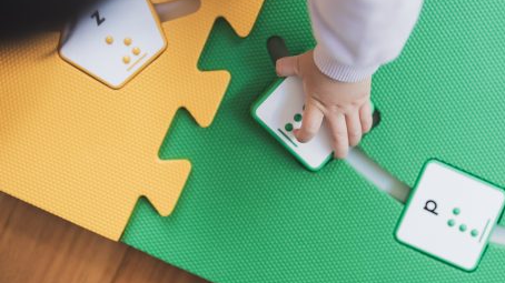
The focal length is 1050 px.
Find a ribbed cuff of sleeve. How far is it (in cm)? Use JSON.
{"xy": [340, 68], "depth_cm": 91.5}
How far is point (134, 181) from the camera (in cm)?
108.3
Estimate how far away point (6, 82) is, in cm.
107.2
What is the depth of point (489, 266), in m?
1.075
